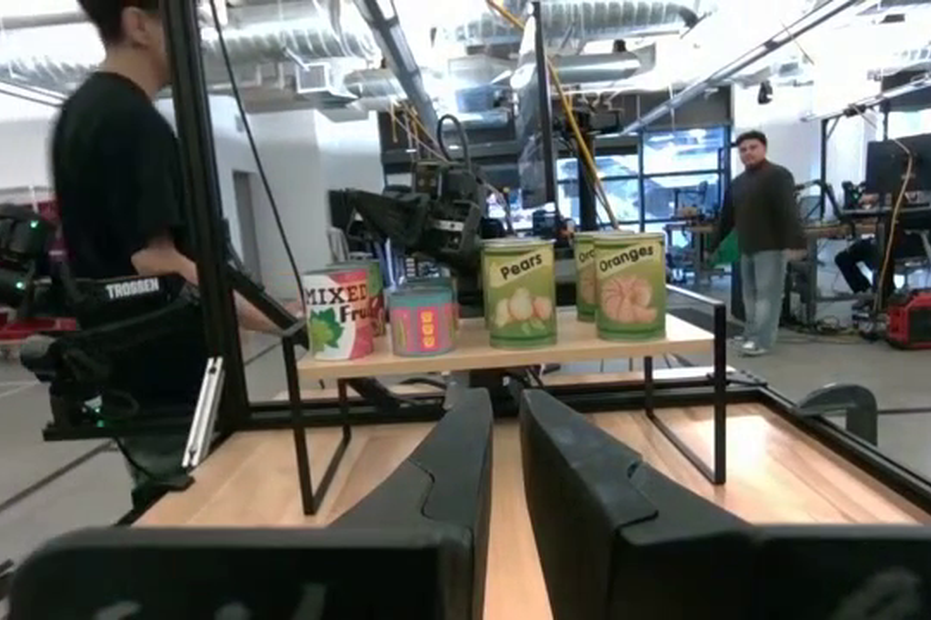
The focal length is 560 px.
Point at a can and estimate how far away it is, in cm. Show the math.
Location: (628, 259)
Edges: (629, 235), (631, 340)
Span in the image = sqrt((631 - 629)**2 + (340 - 235)**2) = 105 px
Real span ~ 9.7 cm
Distance from the camera = focal length * real span / span in the image = 560 * 9.7 / 105 = 51.7 cm
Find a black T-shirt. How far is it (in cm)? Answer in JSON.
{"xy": [114, 145], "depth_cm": 84.9}
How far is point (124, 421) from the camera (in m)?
0.807
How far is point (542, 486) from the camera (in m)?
0.092
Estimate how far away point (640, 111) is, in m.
5.303
